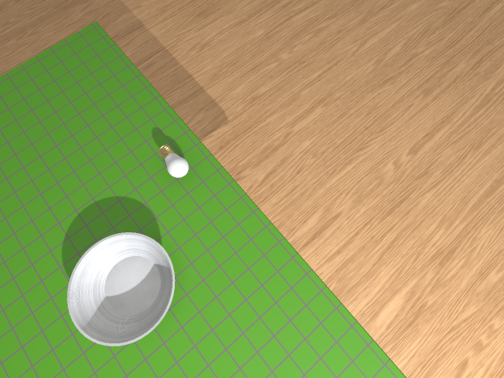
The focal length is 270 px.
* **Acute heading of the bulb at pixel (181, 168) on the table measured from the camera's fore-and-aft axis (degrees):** 38
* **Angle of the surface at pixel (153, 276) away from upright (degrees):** 90
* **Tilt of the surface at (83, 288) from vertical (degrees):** 39
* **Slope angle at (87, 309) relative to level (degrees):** 51
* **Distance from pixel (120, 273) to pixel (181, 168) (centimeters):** 23
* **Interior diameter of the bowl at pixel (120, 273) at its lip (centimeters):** 18
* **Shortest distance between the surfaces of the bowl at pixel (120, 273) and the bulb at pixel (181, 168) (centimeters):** 13
